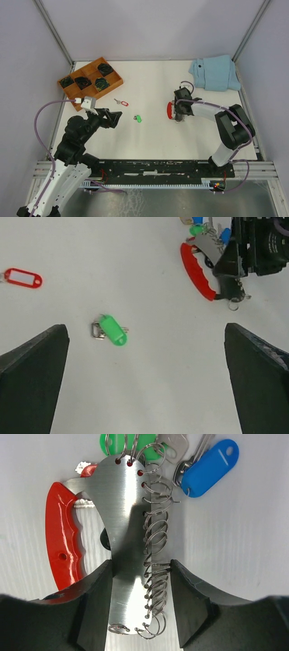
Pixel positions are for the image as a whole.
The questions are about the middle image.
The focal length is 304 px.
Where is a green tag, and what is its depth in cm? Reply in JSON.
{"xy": [112, 331], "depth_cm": 40.6}
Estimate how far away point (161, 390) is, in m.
0.398
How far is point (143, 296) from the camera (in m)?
0.460
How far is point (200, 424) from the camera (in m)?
0.396
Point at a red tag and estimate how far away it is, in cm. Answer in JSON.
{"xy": [12, 276], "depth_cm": 39.6}
